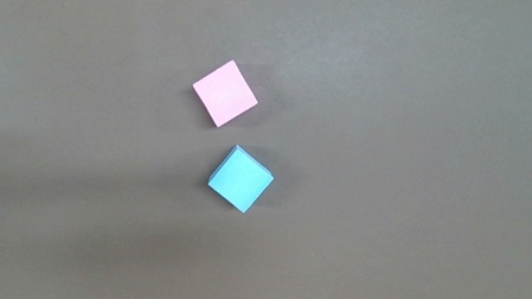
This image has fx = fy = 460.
Query: Do you know how wide the light blue block seen at (239, 179) is, in inches?
Result: Around 2.5 inches, I'd say.
Query: What is the distance between the camera and the pink block seen at (224, 91), in inches?
Result: About 22.3 inches.
